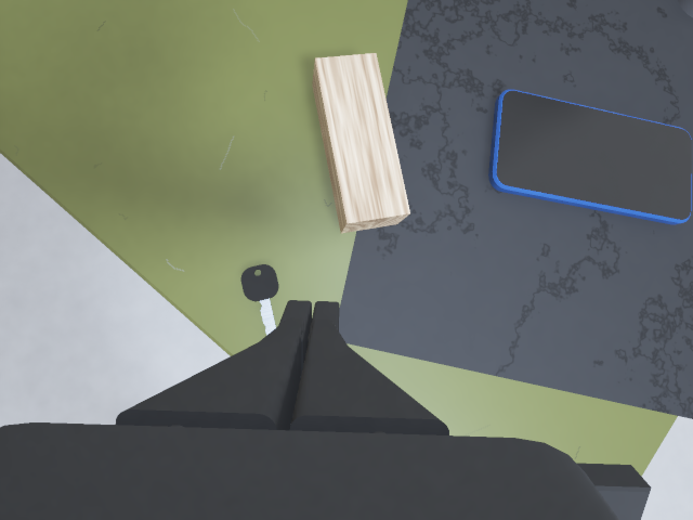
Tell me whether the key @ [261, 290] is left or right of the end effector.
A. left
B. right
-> A
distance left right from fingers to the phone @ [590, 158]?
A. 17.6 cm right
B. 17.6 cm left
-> A
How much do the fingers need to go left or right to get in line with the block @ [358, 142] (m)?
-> 0.018 m right
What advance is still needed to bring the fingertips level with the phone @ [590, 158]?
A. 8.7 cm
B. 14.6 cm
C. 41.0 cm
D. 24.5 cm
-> B
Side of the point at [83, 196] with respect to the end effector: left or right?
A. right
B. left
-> B
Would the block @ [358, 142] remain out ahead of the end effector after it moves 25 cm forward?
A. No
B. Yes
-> A
